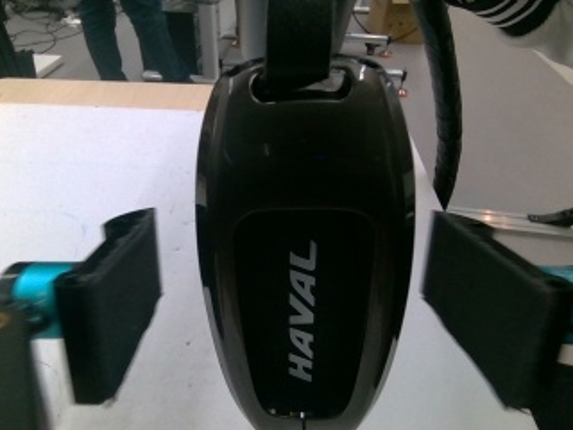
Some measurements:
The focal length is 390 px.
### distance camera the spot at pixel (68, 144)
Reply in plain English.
The distance from the camera to the spot at pixel (68, 144) comes out to 0.404 metres.

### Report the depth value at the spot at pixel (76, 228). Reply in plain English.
The distance from the camera to the spot at pixel (76, 228) is 0.311 metres.

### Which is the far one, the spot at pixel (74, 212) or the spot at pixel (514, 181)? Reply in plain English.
For the spot at pixel (74, 212) versus the spot at pixel (514, 181), the deeper object is the spot at pixel (514, 181).

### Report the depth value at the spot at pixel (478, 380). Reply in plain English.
The distance from the camera to the spot at pixel (478, 380) comes out to 0.243 metres.

